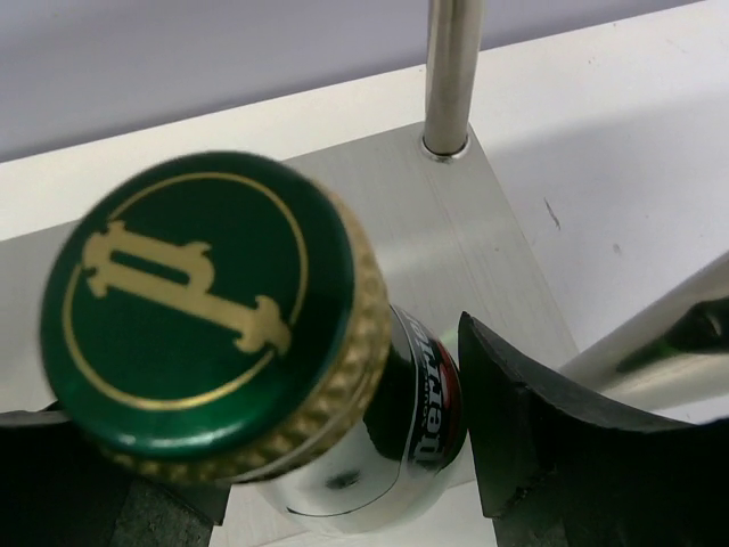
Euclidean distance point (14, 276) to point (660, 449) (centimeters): 29.5
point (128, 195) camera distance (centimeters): 6.6
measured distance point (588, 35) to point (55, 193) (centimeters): 44.3
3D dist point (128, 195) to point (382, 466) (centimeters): 7.4
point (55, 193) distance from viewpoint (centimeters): 33.6
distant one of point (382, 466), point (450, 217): point (450, 217)
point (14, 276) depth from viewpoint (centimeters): 23.8
